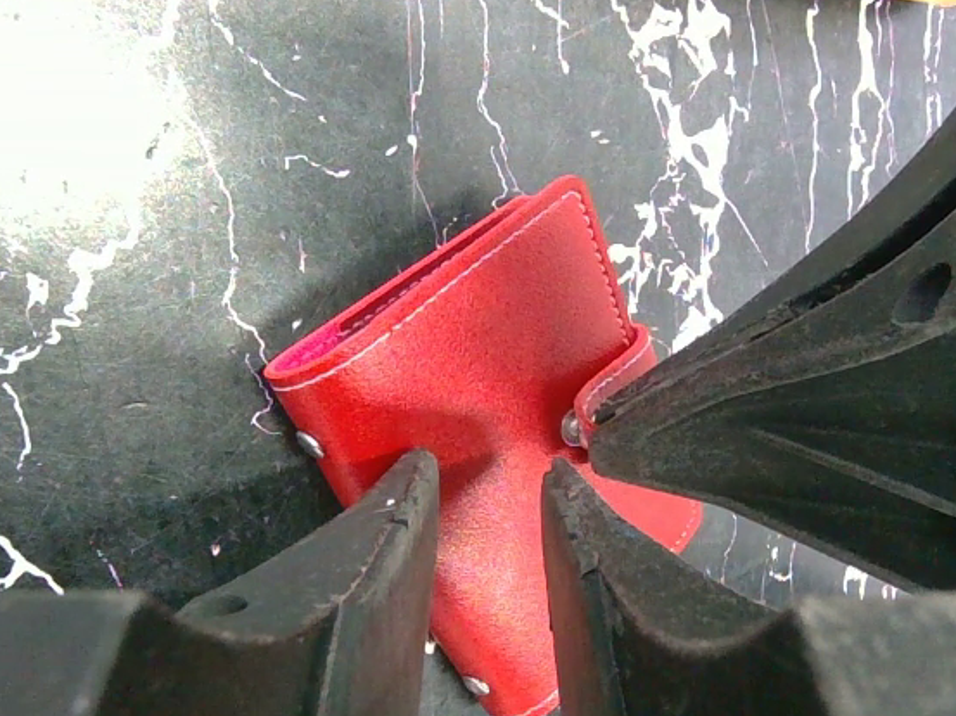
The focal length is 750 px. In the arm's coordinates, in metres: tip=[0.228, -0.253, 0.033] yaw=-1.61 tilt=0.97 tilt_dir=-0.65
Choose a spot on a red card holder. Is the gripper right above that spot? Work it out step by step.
Red card holder: at (491, 341)
Spot straight below the gripper: (462, 464)
Offset right in the picture ≈ 0.006 m
Offset up in the picture ≈ 0.025 m
Picture right, in the arm's axes = (cos(yaw), sin(yaw)) = (cos(-1.61), sin(-1.61)) = (-0.039, -0.999)
Picture up, in the arm's axes = (-sin(yaw), cos(yaw)) = (0.999, -0.039)
Move = offset right · picture right + offset up · picture up = 0.006 · (-0.039, -0.999) + 0.025 · (0.999, -0.039) = (0.025, -0.007) m
New position = tip + move = (0.228, -0.253) + (0.025, -0.007) = (0.253, -0.260) m
Length of the move = √(0.025² + (-0.007)²) = 0.026 m
Lined up (within 0.02 m)? 0.026 ≥ 0.02, so no
